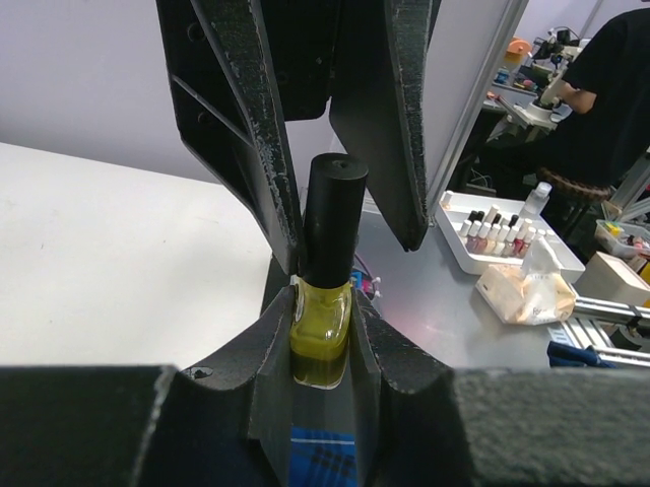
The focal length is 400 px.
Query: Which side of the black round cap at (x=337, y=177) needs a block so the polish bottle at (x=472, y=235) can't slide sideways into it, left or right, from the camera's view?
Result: right
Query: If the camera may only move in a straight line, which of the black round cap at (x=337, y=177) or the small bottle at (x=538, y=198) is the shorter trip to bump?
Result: the black round cap
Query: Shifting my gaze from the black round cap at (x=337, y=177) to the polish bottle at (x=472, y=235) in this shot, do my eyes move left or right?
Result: right
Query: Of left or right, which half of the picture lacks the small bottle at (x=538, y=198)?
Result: left
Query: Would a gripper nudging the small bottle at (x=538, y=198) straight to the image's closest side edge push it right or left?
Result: right
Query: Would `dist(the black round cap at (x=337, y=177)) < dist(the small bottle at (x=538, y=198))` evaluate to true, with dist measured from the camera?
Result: yes
